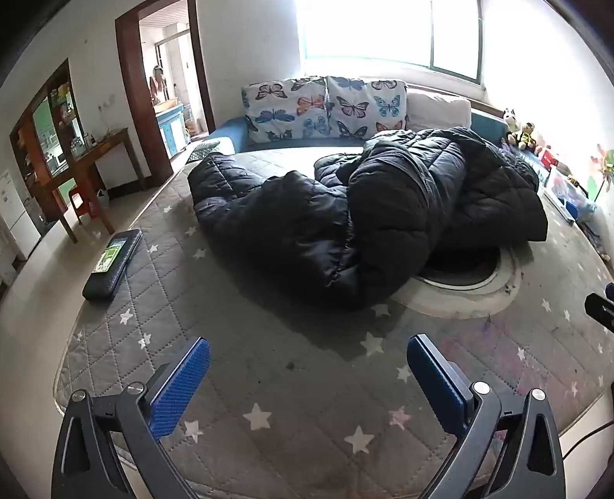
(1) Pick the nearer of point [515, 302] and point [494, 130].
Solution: point [515, 302]
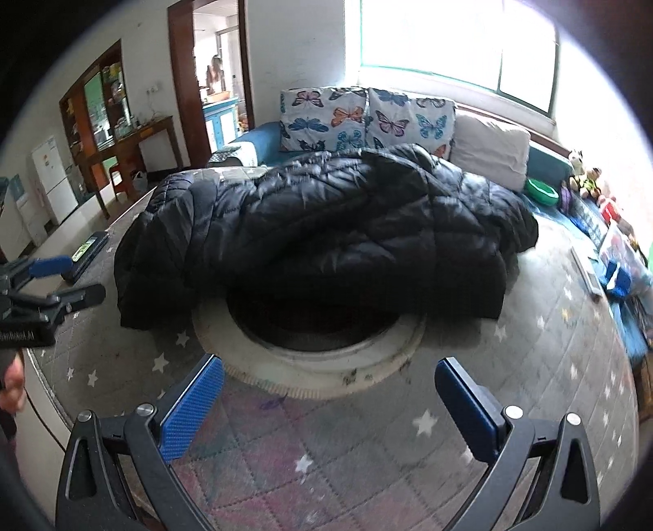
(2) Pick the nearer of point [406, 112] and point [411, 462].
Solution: point [411, 462]
